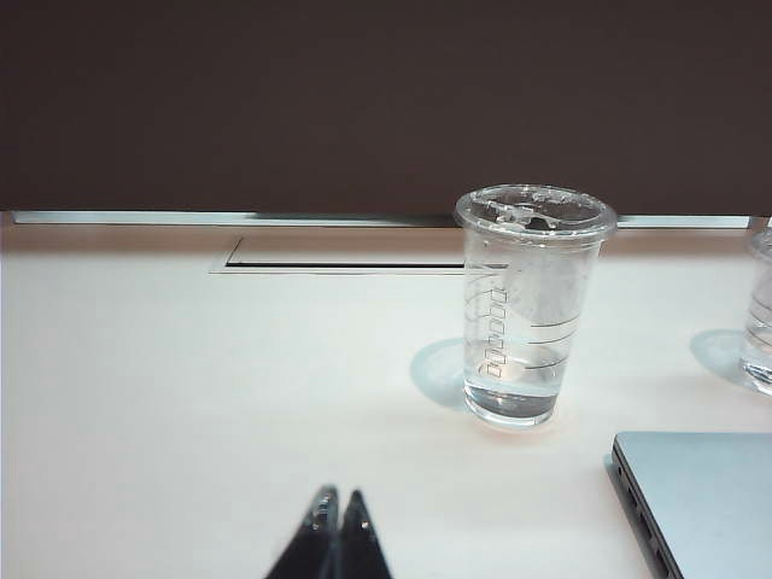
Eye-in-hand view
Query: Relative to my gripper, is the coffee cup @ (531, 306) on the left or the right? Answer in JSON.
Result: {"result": "right"}
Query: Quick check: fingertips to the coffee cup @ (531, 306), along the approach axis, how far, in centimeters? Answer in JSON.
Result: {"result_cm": 22.1}
